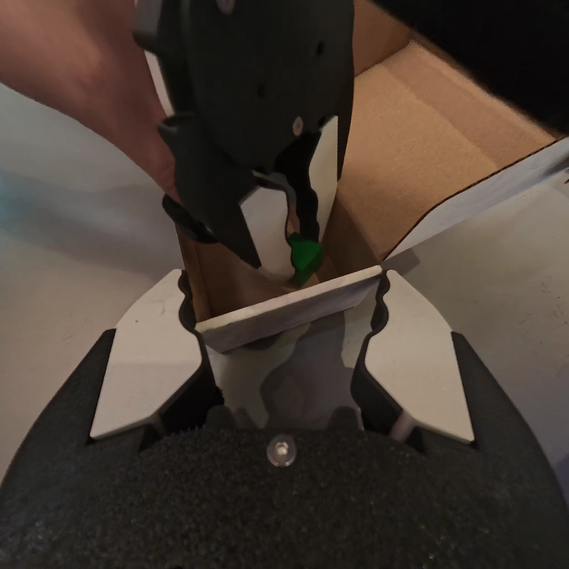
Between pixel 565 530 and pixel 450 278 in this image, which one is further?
pixel 450 278

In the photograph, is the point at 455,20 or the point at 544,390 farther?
the point at 544,390

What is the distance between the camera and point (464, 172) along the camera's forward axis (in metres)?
0.13

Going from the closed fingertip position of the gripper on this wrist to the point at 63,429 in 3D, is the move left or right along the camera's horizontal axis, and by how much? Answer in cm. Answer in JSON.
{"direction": "left", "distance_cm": 5.1}

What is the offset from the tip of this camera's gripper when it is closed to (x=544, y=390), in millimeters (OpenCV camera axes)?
(167, 78, 9)

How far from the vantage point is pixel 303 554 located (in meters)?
0.04

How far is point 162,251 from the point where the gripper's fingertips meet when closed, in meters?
0.12

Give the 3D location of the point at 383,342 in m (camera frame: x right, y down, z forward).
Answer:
(0.033, 0.019, 0.079)

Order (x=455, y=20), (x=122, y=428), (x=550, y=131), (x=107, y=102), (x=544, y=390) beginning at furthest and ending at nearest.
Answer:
(x=544, y=390)
(x=550, y=131)
(x=107, y=102)
(x=122, y=428)
(x=455, y=20)

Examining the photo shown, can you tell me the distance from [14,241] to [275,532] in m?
0.29

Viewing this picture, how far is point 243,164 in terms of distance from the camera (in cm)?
8.0

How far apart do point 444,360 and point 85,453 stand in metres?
0.10

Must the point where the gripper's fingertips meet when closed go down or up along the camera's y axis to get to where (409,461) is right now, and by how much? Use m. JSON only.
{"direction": "down", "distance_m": 0.045}

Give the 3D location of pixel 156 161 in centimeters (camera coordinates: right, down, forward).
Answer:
(-4.8, -4.6, 9.0)

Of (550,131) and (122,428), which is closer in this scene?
(122,428)

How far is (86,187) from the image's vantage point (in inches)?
9.02

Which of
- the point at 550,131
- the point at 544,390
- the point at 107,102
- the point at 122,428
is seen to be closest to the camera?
the point at 122,428

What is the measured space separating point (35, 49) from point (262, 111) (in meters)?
0.07

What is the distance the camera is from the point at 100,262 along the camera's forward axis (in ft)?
0.63

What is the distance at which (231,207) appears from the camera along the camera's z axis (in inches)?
3.56

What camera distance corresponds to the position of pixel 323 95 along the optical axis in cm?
9.3

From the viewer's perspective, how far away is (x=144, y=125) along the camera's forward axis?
84mm

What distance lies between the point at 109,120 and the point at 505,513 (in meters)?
0.15

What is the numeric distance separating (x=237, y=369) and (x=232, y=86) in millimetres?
144

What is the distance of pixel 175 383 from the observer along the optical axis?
6.6 cm

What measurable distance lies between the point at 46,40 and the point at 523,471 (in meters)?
0.16

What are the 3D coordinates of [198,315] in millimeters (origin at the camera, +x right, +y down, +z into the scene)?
(-48, 17, 132)
